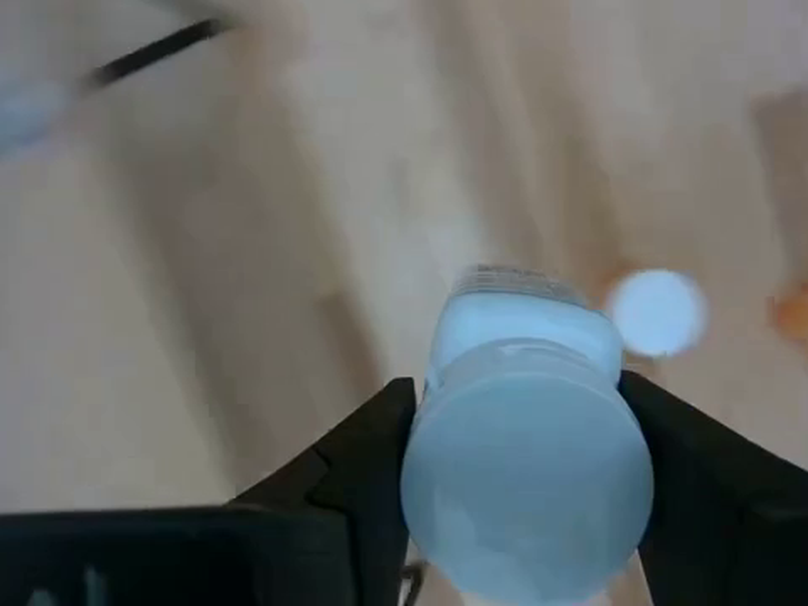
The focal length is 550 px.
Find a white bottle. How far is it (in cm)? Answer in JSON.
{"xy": [527, 470], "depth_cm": 8.0}
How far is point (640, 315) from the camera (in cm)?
27.5
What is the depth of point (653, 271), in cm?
27.1
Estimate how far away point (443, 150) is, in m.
0.34
